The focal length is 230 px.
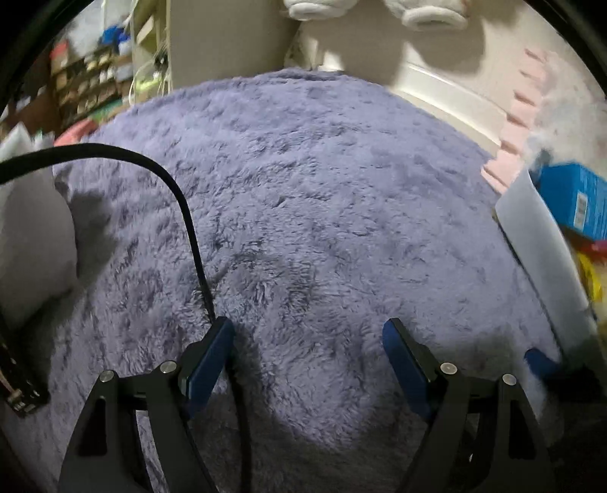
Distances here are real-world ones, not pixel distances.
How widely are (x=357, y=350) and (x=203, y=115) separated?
0.321 m

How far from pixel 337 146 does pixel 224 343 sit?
0.669ft

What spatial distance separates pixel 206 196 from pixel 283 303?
10.5 cm

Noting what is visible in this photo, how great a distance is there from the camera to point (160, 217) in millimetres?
148

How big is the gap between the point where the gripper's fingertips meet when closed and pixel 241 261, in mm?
52

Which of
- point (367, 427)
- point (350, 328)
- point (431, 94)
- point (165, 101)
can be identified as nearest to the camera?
point (367, 427)

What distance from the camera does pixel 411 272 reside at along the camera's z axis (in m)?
0.139

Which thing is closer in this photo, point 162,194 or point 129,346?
point 129,346

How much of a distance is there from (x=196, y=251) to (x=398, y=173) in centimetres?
18.5

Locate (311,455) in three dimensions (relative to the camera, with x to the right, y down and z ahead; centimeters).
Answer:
(0.1, 8.7, 7.6)

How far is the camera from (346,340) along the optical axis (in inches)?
4.41

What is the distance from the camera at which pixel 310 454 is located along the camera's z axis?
7.7 centimetres

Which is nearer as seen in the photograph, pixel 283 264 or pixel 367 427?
pixel 367 427

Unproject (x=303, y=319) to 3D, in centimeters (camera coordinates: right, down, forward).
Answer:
(-0.2, 3.1, 11.7)

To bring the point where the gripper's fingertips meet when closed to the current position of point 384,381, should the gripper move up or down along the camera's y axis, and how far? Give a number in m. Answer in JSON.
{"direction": "down", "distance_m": 0.026}

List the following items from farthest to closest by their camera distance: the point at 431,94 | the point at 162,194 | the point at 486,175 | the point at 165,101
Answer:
1. the point at 431,94
2. the point at 165,101
3. the point at 486,175
4. the point at 162,194

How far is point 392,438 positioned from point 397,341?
0.166ft

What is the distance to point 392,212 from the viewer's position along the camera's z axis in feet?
0.555

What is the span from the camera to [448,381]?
2.39 inches

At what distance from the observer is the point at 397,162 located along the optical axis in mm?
212

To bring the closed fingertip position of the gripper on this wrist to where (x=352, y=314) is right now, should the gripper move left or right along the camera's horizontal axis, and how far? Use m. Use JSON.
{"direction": "right", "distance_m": 0.024}

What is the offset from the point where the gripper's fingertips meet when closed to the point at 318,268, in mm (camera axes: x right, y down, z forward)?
(6, -29, 6)

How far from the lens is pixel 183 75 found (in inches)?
13.76

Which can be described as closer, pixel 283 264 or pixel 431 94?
pixel 283 264

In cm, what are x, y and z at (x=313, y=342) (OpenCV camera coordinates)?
(0.3, 4.1, 11.1)

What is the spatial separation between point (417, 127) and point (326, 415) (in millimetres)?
354

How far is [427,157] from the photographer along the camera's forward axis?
22.6 centimetres
